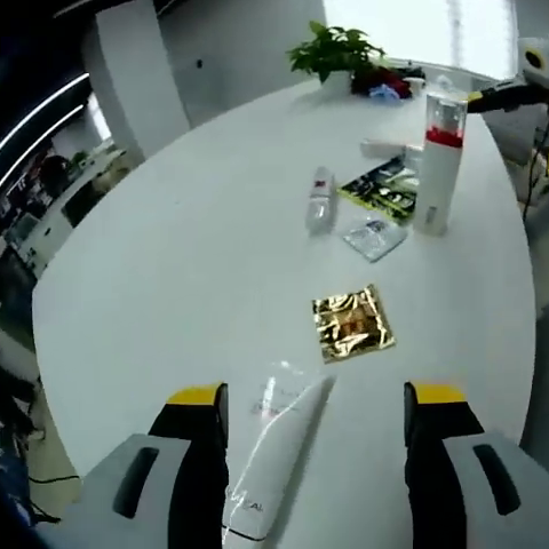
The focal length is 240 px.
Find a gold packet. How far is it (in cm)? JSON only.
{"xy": [351, 323], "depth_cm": 21.6}
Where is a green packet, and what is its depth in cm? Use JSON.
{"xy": [384, 189], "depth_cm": 32.3}
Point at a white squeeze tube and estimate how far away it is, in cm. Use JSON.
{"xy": [270, 416], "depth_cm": 17.7}
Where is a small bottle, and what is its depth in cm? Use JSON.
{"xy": [440, 154], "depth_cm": 17.9}
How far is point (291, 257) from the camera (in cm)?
27.6
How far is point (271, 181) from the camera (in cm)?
38.9
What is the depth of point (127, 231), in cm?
40.1
